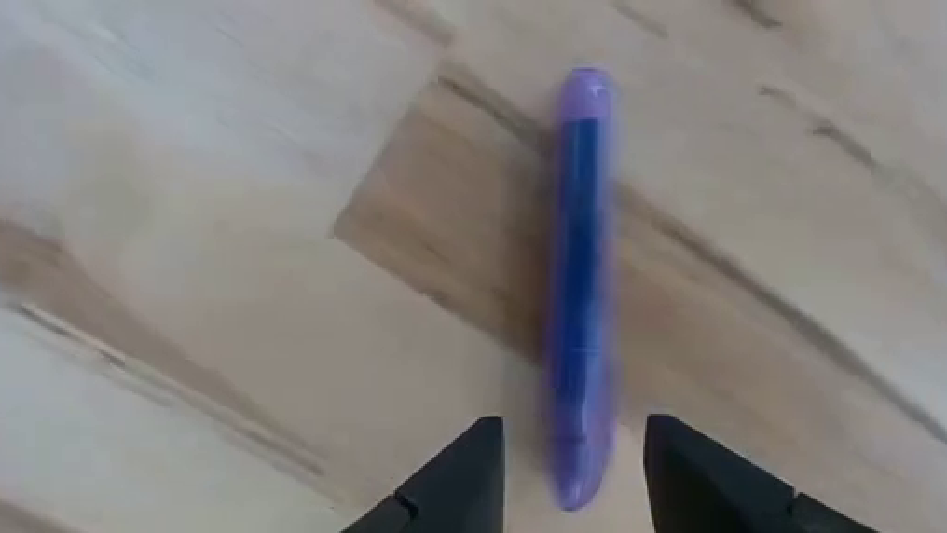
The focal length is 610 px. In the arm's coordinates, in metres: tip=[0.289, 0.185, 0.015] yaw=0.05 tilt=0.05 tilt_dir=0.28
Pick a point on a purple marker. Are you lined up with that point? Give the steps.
Purple marker: at (578, 280)
Going straight down, the gripper lands at: (568, 396)
Error right in the picture ≈ 0.001 m
Error up in the picture ≈ 0.024 m
Picture right, in the arm's axes = (cos(yaw), sin(yaw)) = (cos(0.05), sin(0.05)) = (0.999, 0.050)
Picture up, in the arm's axes = (-sin(yaw), cos(yaw)) = (-0.050, 0.999)
Move = error right × picture right + error up × picture up = 0.001 × (0.999, 0.050) + 0.024 × (-0.050, 0.999) = (0.000, 0.024) m
Target = tip + move = (0.289, 0.185) + (0.000, 0.024) = (0.289, 0.209) m
Length of the move = √(0.000² + 0.024²) = 0.024 m
Lined up (within 0.02 m)? 0.024 ≥ 0.02, so no
